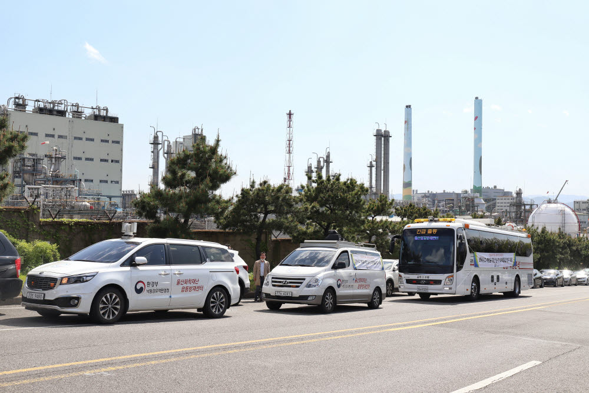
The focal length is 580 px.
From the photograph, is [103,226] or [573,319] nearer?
[573,319]

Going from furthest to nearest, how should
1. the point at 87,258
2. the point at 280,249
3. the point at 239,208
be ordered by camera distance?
1. the point at 280,249
2. the point at 239,208
3. the point at 87,258

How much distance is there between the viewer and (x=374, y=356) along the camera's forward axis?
345 inches

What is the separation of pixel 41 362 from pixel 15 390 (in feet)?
4.84

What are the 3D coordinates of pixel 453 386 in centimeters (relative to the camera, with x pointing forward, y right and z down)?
(685, 189, 226)

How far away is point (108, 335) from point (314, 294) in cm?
684

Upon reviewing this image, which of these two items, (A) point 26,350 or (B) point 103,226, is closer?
(A) point 26,350

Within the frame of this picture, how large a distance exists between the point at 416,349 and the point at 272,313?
6.54 m

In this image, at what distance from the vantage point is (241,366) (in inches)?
295

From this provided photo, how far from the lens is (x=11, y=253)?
40.1ft

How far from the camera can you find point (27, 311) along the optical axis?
1295 centimetres

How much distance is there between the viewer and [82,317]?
12148 mm

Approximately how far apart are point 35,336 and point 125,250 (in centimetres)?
317

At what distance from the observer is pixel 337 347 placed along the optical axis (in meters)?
9.49

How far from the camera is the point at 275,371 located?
731 centimetres

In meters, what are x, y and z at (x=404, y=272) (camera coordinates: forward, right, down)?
(23.31, 4.45, 3.08)

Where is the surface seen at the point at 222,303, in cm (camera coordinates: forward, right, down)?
(1369, -170, 255)

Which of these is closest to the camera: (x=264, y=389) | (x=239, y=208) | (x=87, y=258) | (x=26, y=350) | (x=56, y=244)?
(x=264, y=389)

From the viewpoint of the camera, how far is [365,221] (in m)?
31.6

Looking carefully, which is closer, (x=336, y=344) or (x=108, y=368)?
(x=108, y=368)

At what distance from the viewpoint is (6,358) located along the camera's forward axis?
7.35 meters

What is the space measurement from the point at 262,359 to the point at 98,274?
4.59 metres

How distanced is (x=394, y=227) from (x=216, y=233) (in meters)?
12.6
